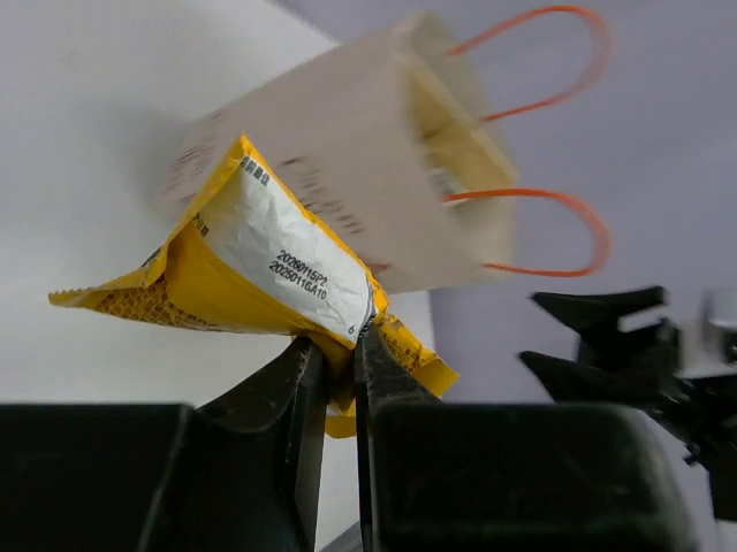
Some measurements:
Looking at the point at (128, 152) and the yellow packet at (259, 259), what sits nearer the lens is the yellow packet at (259, 259).
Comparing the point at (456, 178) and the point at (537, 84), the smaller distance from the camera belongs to the point at (456, 178).
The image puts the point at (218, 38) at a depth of nineteen inches.
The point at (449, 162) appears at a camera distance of sixteen inches.
